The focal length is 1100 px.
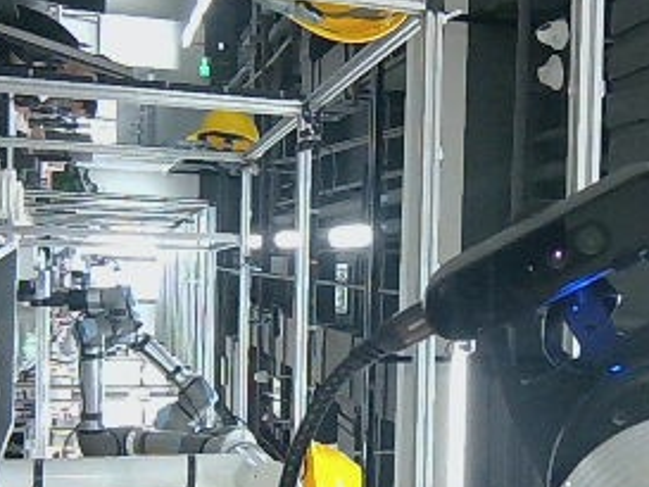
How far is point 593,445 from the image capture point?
0.932ft

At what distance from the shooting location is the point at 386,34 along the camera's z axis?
75.56 inches

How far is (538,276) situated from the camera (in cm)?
32.1

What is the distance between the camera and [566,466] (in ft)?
0.94

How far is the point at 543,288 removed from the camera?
320 mm
